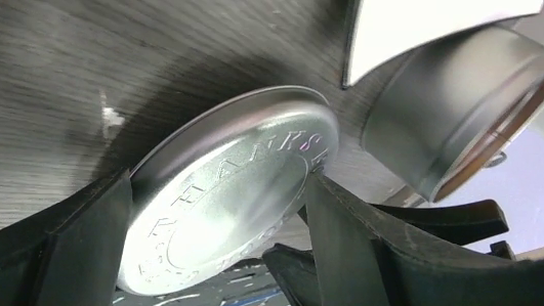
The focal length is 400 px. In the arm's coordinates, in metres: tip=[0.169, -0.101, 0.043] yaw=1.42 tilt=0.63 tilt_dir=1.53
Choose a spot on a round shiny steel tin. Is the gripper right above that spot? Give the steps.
Round shiny steel tin: at (219, 185)
Going straight down, the gripper lands at: (209, 167)
Error right in the image ~ 0.005 m
Error up in the image ~ -0.017 m
Image right, in the arm's axes = (cos(yaw), sin(yaw)) = (cos(1.42), sin(1.42)) = (0.150, 0.989)
Image up, in the arm's axes = (-sin(yaw), cos(yaw)) = (-0.989, 0.150)
Move = error right * image right + error up * image up = 0.005 * (0.150, 0.989) + (-0.017) * (-0.989, 0.150) = (0.018, 0.002) m
New position = tip + move = (0.169, -0.101) + (0.018, 0.002) = (0.187, -0.099) m
Length of the move = sqrt(0.018**2 + 0.002**2) = 0.018 m
Lined up (within 0.02 m)? 0.018 < 0.02, so yes
